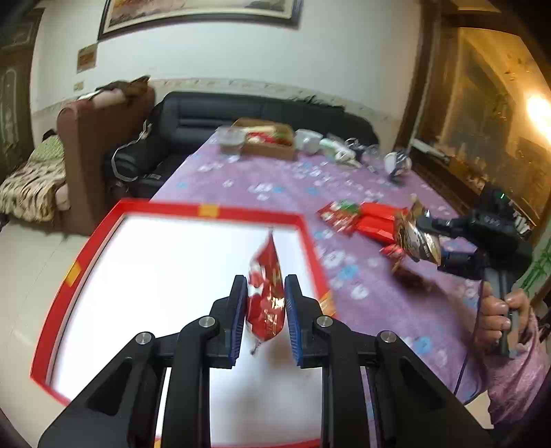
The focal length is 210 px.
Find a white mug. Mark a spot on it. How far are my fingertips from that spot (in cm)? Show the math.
Where the fingertips would meet: at (264, 281), depth ≈ 13.1 cm
White mug: at (308, 140), depth ≈ 60.5 cm
Forward = object depth - fingertip depth = 60.5 - 13.1 = 47.4 cm
Right of the fingertips ≈ 13.4 cm
Down from the fingertips ≈ -29.8 cm
Total distance = sqrt(forward^2 + right^2 + down^2) = sqrt(47.4^2 + 13.4^2 + (-29.8)^2) = 57.6 cm
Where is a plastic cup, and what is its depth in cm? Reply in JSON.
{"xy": [231, 138], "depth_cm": 47.2}
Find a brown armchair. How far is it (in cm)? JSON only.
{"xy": [100, 138], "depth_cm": 90.3}
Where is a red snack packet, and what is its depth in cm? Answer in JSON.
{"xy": [267, 276], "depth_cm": 11.0}
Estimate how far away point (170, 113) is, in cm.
135.0
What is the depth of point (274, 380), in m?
0.14
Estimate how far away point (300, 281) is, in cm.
22.8
